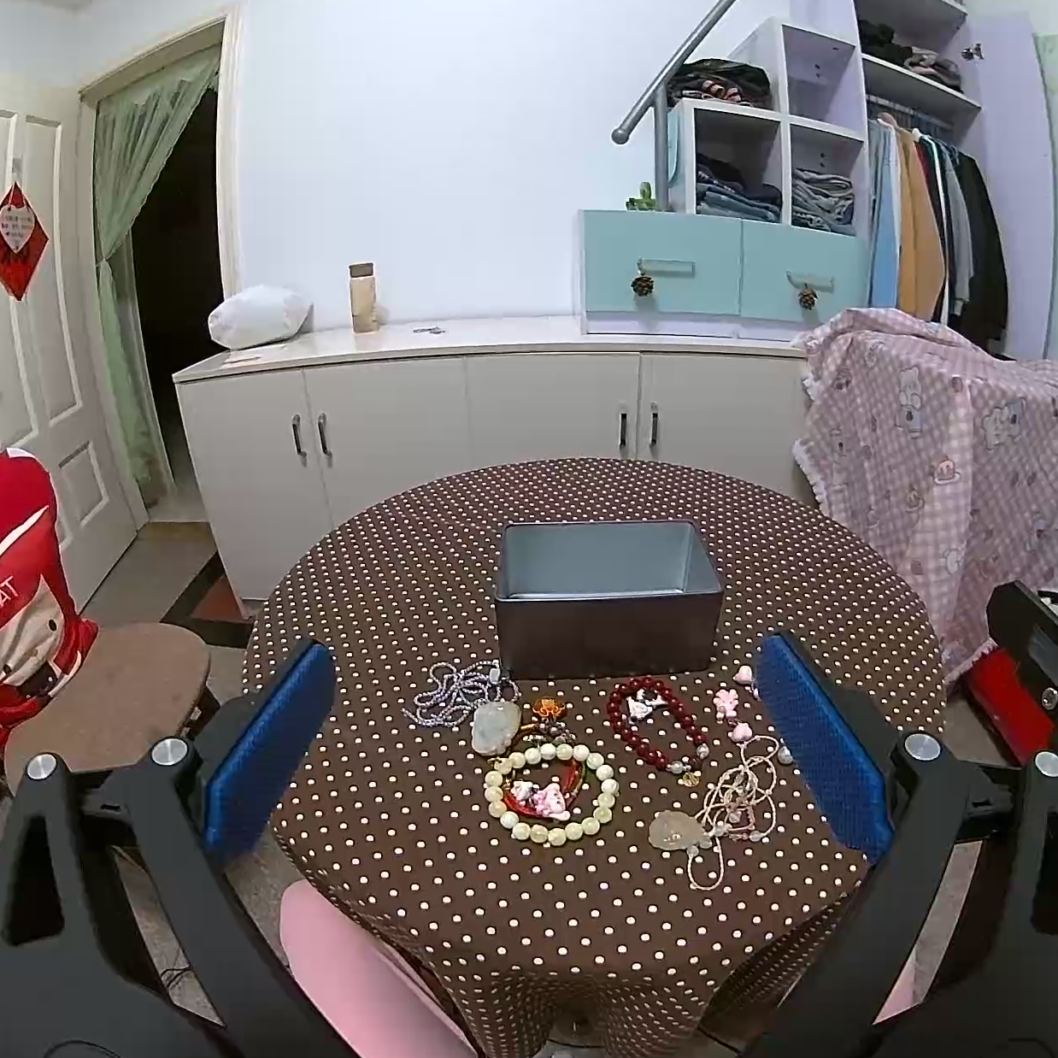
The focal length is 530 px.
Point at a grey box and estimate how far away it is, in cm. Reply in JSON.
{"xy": [655, 578], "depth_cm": 40.3}
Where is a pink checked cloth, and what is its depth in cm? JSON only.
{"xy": [978, 470], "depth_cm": 69.1}
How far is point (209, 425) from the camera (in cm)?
112.4
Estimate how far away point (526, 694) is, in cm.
32.1
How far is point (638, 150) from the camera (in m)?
1.266
